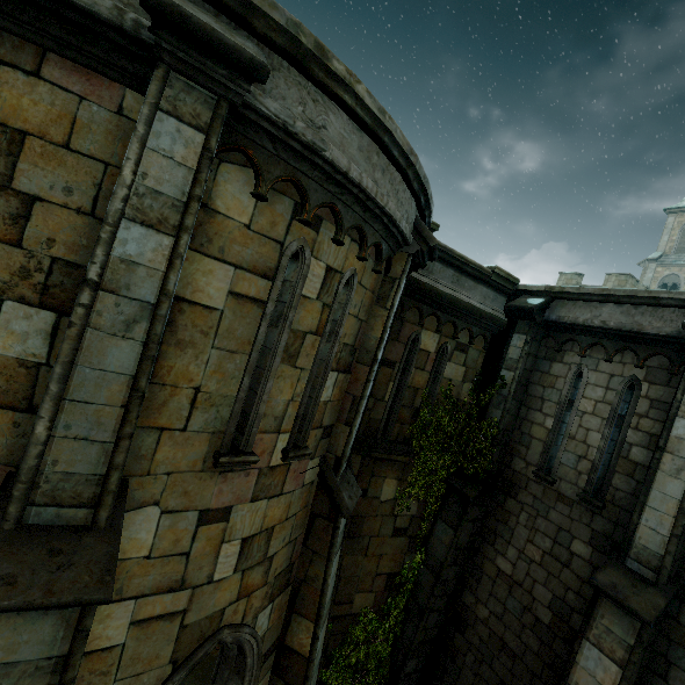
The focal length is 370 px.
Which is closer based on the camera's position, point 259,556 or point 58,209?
point 58,209

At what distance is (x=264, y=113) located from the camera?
333 cm

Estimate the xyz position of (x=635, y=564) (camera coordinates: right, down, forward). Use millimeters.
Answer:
(4807, 3648, 6132)

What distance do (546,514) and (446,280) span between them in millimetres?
5409

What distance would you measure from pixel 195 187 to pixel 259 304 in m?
1.31

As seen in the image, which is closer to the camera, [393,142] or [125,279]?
[125,279]

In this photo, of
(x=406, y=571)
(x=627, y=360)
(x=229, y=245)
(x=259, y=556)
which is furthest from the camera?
(x=406, y=571)

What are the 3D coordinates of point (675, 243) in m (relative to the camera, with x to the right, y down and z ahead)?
(35.39, -10.55, 39.58)

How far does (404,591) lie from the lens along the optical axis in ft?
28.9

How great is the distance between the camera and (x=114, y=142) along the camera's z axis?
3.07 m

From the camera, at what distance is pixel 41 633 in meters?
2.91

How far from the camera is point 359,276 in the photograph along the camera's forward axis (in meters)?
5.19

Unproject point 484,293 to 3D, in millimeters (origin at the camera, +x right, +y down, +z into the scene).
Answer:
(3441, -1193, 8996)

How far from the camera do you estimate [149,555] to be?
3796 millimetres

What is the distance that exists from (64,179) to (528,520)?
962cm

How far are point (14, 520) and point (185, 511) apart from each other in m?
1.44

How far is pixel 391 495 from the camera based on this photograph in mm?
8619

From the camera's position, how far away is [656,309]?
6.99 metres

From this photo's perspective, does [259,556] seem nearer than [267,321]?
No

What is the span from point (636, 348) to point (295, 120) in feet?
24.8

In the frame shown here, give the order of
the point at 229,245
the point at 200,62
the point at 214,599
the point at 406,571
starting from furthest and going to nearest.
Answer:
the point at 406,571 > the point at 214,599 > the point at 229,245 > the point at 200,62

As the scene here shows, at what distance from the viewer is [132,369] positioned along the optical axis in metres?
3.13

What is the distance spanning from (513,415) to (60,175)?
30.0 ft
